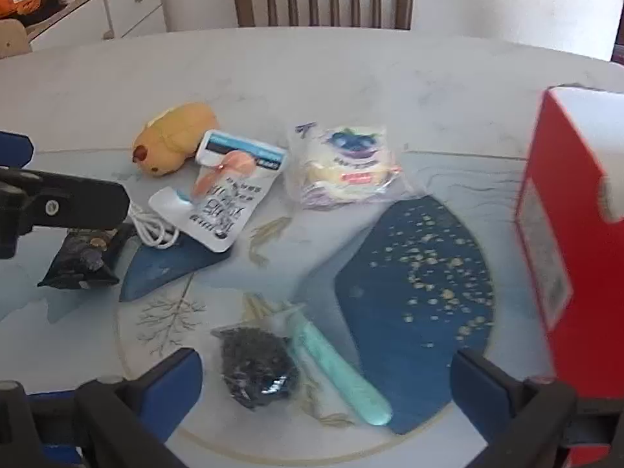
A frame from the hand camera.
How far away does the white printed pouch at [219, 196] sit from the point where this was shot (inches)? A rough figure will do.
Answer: I'd say 13 inches.
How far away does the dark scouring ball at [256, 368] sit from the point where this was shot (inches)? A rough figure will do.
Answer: I'd say 9 inches.
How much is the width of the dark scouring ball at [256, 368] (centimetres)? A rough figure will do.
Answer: Around 4 centimetres across.
